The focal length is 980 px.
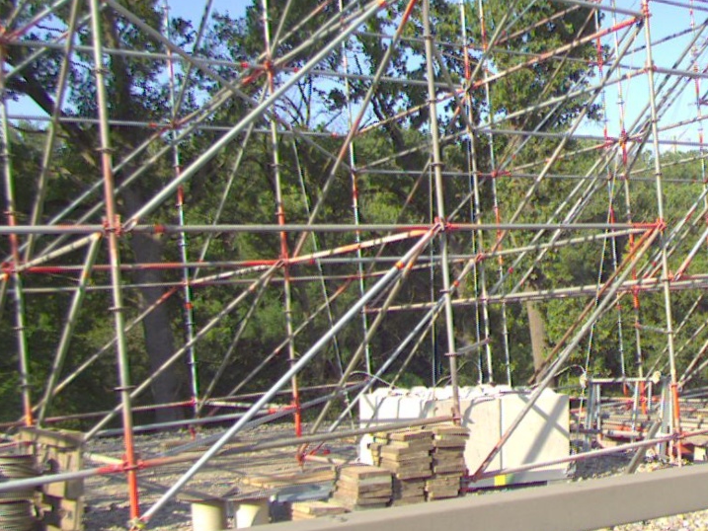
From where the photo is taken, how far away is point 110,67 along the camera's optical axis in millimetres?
6859

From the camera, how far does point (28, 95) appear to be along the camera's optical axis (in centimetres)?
3076

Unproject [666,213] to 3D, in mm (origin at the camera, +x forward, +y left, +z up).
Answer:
(9211, -3027, 495)

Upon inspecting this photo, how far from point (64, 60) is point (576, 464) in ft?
18.6

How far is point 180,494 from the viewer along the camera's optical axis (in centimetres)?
986

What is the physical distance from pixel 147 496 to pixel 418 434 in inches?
135

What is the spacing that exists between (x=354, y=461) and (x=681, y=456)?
5022 millimetres

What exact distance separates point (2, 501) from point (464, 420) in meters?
3.82

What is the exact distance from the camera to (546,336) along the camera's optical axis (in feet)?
97.5

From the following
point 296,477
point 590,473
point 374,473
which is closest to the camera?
point 374,473

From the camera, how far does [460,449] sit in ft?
25.2

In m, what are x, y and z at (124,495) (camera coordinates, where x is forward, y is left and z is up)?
(9.87, 2.14, -2.14)

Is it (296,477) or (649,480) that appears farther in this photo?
(296,477)

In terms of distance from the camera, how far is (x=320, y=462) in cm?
1190

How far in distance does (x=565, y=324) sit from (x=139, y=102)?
1358 centimetres

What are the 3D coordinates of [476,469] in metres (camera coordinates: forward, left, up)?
(8.86, -1.13, -1.80)

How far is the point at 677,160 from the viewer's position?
51.7ft

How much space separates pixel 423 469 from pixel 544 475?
2310mm

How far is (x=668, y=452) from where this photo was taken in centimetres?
1048

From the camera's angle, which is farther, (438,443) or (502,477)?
(502,477)

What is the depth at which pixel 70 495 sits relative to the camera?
31.2 feet

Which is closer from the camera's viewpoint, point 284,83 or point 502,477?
point 284,83

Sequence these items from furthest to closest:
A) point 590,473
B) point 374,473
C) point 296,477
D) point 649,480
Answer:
point 296,477
point 590,473
point 649,480
point 374,473
